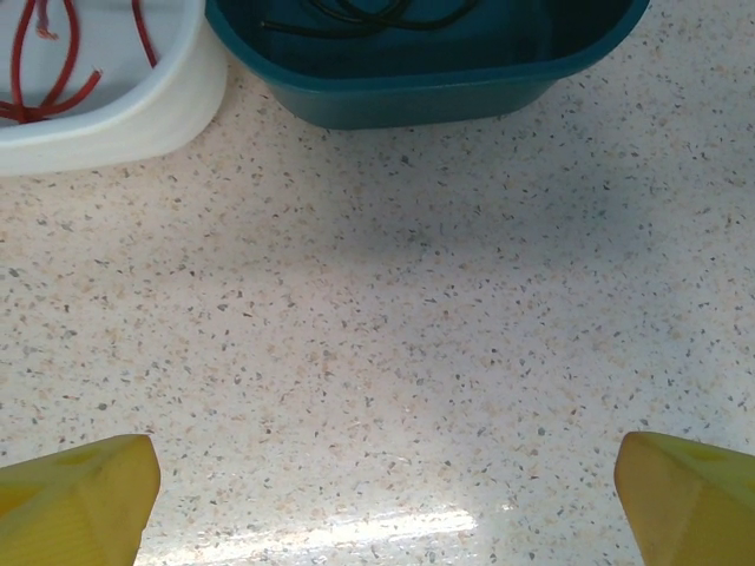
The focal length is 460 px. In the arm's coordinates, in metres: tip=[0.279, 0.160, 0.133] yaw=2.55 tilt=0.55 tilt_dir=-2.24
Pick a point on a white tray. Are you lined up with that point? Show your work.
White tray: at (143, 111)
Going straight down, the gripper lands at: (373, 386)
Offset right in the image ≈ -0.078 m
Offset up in the image ≈ 0.100 m
Image right, in the arm's axes = (cos(yaw), sin(yaw)) = (cos(2.55), sin(2.55)) = (-0.830, 0.558)
Image up, in the arm's axes = (-sin(yaw), cos(yaw)) = (-0.558, -0.830)
Move = offset right × image right + offset up × image up = -0.078 × (-0.830, 0.558) + 0.100 × (-0.558, -0.830) = (0.009, -0.127) m
Target = tip + move = (0.279, 0.160) + (0.009, -0.127) = (0.288, 0.033) m
Distance to move = √(0.009² + (-0.127)²) = 0.127 m
Lined up (within 0.02 m)? 0.127 ≥ 0.02, so no
